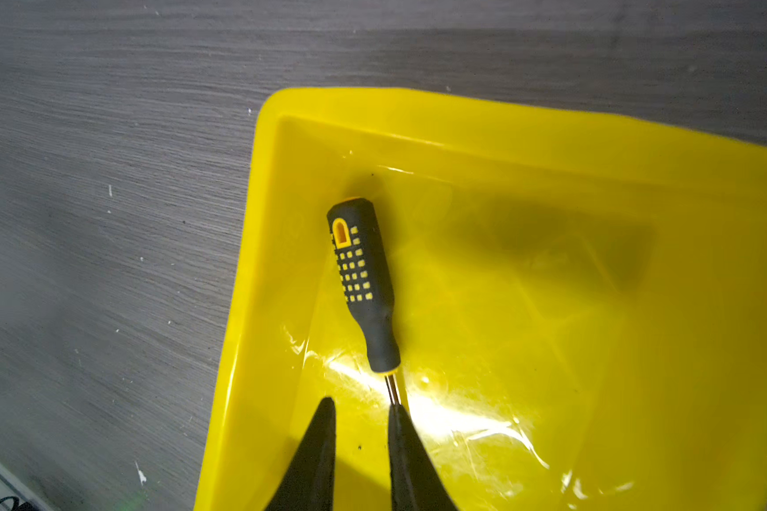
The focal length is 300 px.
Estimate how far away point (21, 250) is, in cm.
32.4
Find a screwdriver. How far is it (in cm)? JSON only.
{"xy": [353, 224], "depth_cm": 15.7}
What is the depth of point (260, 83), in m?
0.205
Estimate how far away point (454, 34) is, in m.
0.160
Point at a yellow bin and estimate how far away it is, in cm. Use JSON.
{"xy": [595, 246], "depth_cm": 14.3}
